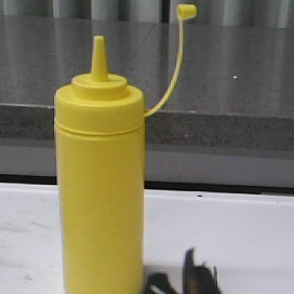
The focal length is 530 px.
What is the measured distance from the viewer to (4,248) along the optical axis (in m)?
0.49

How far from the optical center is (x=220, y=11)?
3.783ft

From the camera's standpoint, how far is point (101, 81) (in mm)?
340

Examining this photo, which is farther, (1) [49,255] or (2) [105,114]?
(1) [49,255]

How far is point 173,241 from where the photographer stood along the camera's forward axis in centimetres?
50.3

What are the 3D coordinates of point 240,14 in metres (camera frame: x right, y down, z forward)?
(0.200, -0.282, 1.141)

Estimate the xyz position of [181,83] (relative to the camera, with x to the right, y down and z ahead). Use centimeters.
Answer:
(4.5, -8.1, 68.3)

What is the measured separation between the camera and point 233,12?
1138mm

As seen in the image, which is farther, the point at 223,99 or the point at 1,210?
the point at 223,99

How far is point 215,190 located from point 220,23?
64.3 centimetres

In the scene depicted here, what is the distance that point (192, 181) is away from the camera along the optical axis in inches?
23.90

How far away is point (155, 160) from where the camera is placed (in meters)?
0.60

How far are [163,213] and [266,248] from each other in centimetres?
11.5

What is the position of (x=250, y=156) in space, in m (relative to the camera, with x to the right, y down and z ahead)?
(0.114, 0.010, 0.584)

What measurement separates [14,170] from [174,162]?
184 millimetres

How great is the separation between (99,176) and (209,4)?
0.91 metres

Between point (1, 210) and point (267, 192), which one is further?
point (267, 192)

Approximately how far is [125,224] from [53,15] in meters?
0.92

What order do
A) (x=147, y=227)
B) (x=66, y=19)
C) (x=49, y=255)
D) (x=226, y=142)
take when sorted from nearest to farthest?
(x=49, y=255), (x=147, y=227), (x=226, y=142), (x=66, y=19)

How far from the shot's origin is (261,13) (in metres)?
1.16

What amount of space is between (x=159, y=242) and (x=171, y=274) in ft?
0.17

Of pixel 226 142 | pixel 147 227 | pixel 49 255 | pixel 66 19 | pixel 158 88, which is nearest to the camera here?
pixel 49 255

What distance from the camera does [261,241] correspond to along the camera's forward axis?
1.653 feet
